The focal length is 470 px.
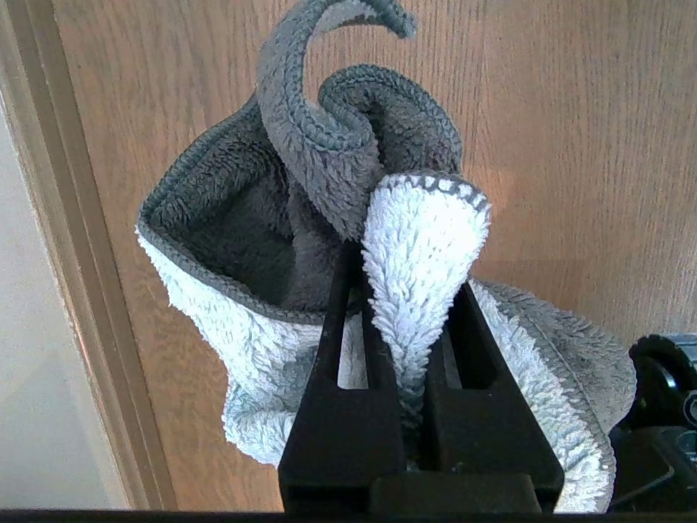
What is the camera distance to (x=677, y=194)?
0.470 m

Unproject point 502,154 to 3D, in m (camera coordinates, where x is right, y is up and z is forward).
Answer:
(0.150, 0.105, 0.461)

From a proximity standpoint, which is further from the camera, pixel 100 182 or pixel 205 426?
pixel 205 426

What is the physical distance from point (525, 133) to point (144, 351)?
1.660 ft

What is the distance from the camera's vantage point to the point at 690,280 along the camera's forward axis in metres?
0.508

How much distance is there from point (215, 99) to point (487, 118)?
10.21 inches

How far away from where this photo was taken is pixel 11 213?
426 millimetres

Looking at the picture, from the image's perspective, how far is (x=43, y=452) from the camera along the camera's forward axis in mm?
502

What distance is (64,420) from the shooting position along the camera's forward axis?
524mm

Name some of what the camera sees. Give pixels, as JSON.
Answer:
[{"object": "grey-and-white microfibre cloth", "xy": [324, 240]}]

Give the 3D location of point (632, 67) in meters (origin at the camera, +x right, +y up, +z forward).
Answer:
(0.257, 0.176, 0.424)

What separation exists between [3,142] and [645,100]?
57.7cm

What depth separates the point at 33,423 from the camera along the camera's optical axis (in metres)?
0.484

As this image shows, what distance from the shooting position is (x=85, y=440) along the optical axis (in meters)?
0.558

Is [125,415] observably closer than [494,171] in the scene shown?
No

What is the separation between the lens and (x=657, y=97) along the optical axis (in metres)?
0.433

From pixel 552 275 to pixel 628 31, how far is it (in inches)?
9.53
